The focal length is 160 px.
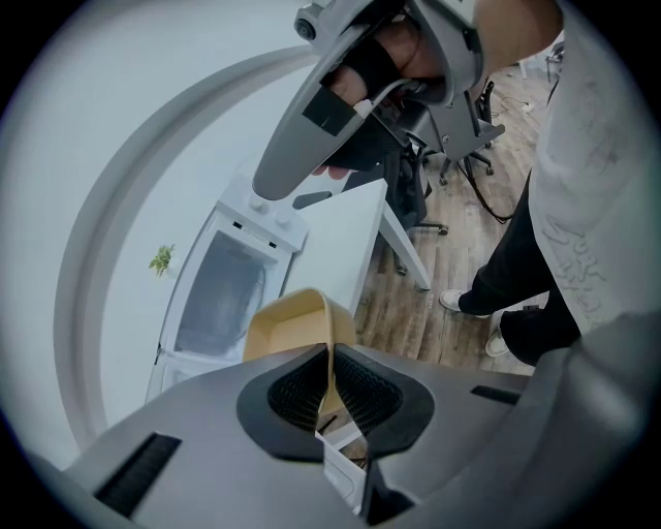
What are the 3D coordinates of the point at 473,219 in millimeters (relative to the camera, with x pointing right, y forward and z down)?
(929, 786, -299)

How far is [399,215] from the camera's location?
63.9 centimetres

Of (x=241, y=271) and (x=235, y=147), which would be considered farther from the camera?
(x=235, y=147)

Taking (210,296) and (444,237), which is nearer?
(210,296)

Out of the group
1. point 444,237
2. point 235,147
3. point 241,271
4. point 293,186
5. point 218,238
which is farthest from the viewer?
point 444,237

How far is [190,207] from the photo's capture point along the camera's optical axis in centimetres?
51.0

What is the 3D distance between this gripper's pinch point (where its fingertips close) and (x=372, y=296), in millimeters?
1024

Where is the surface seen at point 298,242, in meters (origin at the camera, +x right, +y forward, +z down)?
(-0.090, 0.434, -0.065)

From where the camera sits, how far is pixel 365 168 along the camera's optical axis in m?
0.124

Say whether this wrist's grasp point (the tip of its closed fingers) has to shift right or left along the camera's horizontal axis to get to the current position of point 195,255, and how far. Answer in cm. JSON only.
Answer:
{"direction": "left", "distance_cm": 29.0}

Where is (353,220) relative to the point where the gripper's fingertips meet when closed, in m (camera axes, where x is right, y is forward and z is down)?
(0.046, 0.249, -0.159)

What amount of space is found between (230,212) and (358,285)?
0.321 metres

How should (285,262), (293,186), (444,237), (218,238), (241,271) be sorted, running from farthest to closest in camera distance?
1. (444,237)
2. (241,271)
3. (285,262)
4. (218,238)
5. (293,186)

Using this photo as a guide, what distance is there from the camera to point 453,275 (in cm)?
77.3

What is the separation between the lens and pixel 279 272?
0.418 meters

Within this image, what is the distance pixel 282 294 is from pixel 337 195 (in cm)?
34.2

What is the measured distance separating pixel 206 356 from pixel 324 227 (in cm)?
43.7

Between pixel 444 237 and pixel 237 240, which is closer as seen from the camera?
pixel 237 240

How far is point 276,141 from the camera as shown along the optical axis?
0.065 metres

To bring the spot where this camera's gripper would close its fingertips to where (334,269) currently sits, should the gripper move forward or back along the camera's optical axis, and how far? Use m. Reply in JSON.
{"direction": "forward", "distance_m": 0.227}

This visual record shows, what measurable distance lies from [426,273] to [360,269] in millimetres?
629

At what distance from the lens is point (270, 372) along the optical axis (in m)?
0.066

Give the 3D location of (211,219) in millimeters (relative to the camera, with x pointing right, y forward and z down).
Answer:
(-267, 293, -103)

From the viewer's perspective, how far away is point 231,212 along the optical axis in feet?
1.014

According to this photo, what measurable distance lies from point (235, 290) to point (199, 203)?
0.425m

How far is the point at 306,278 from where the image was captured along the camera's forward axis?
15.47 inches

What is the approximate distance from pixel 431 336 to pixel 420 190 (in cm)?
75.6
